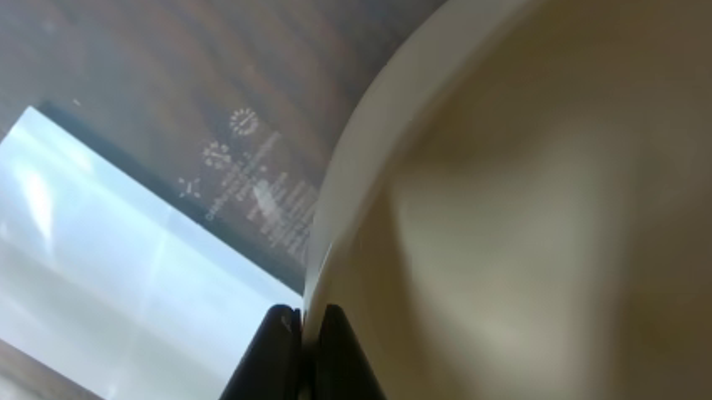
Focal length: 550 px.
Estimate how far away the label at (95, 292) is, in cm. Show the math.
True size ≈ 7.2 cm
Endpoints: (45, 363), (162, 200)
Apparent size = √((162 - 45)² + (363 - 200)²) = 201 px
Depth = focal length · true size / apparent size = 550 · 7.2 / 201 = 19.7 cm
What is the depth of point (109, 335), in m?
0.192
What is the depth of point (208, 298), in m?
0.196
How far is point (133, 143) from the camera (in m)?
0.184
